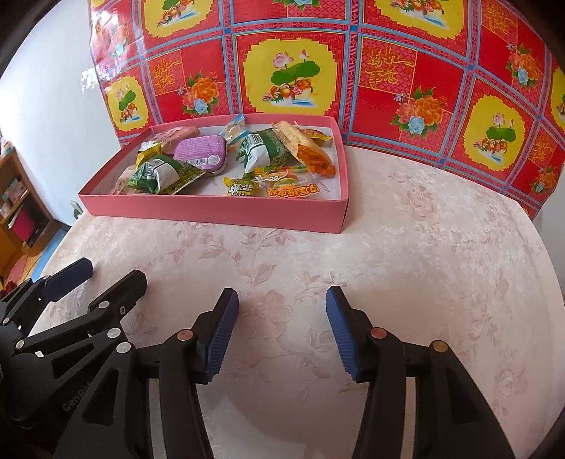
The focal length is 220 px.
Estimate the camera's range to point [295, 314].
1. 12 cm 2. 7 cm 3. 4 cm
1

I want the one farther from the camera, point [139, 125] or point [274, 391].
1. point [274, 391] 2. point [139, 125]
2

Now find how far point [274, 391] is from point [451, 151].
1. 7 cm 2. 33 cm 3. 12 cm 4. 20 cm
2

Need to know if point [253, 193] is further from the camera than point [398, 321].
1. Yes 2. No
1

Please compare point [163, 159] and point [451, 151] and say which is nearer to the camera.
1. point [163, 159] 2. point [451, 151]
1

